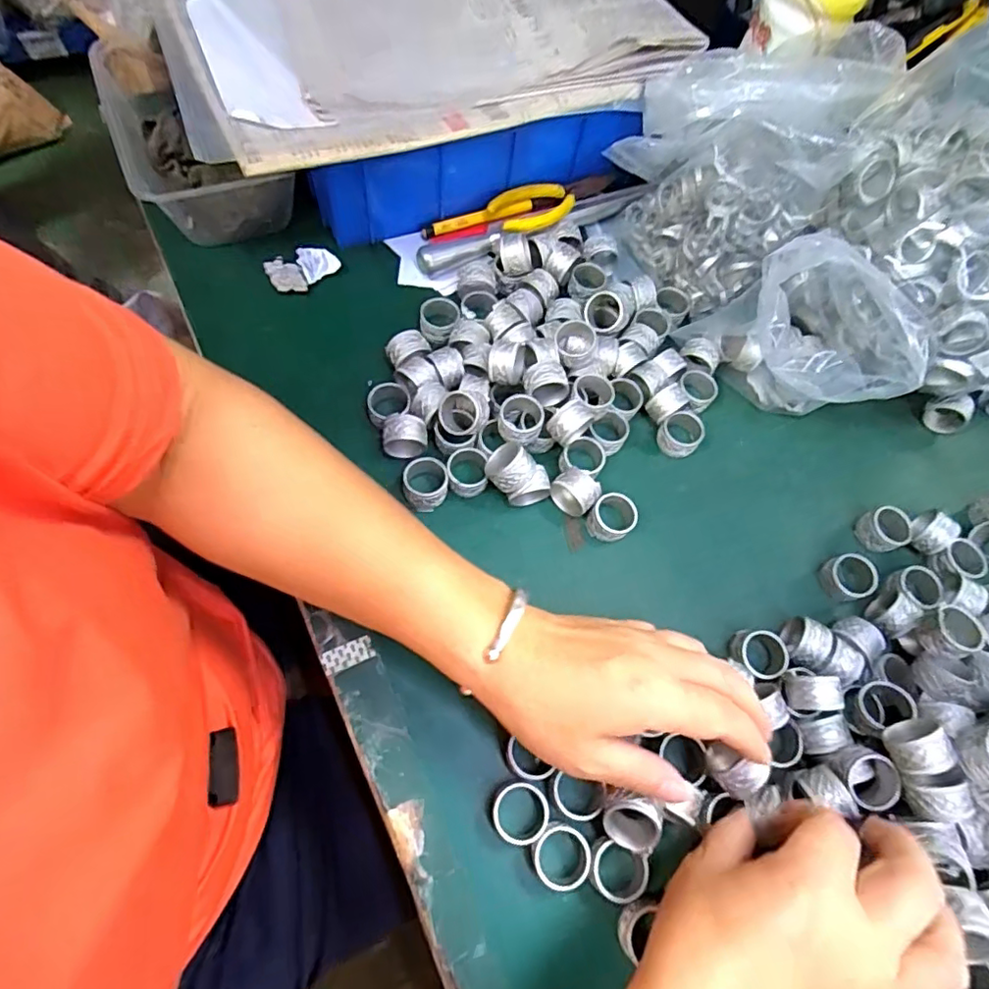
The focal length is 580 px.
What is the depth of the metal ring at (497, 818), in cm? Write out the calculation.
Edges: (520, 780), (520, 847)
Actual size: about 3.4 cm
Size in the image = 847 - 780 = 67 px
Distance = focal length * actual size / size in the image = 580 * 3.4 / 67 = 29.4 cm
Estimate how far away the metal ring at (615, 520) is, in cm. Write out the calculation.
Edges: (586, 517), (638, 517)
Actual size: about 3.3 cm
Size in the image = 638 - 586 = 52 px
Distance = focal length * actual size / size in the image = 580 * 3.3 / 52 = 36.8 cm
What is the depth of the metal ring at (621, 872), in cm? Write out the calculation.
Edges: (611, 840), (611, 903)
Actual size: about 3.1 cm
Size in the image = 903 - 840 = 63 px
Distance = focal length * actual size / size in the image = 580 * 3.1 / 63 = 28.5 cm
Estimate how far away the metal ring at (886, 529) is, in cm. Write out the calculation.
Edges: (853, 529), (912, 529)
Actual size: about 3.9 cm
Size in the image = 912 - 853 = 59 px
Distance = focal length * actual size / size in the image = 580 * 3.9 / 59 = 38.3 cm
